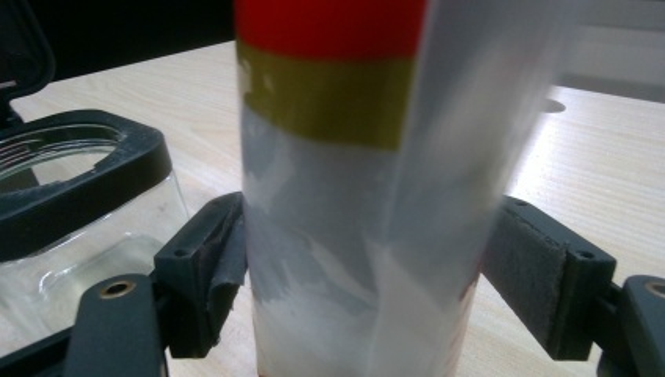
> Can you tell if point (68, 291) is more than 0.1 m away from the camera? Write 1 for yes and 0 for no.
1
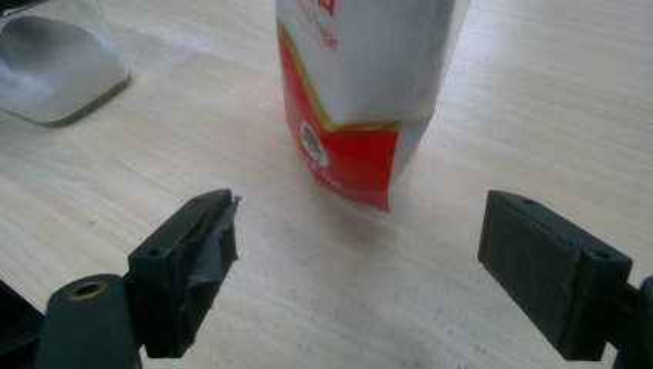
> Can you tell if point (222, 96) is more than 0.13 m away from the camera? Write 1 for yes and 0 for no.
1
